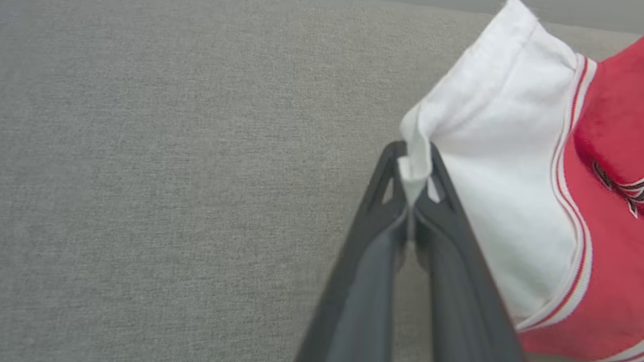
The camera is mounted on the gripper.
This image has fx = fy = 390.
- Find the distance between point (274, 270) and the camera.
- 9.8 inches
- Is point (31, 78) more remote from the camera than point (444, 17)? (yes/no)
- No
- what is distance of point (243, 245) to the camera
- 10.0 inches
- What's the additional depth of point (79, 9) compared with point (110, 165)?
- 3.1 inches
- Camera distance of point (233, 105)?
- 12.0 inches
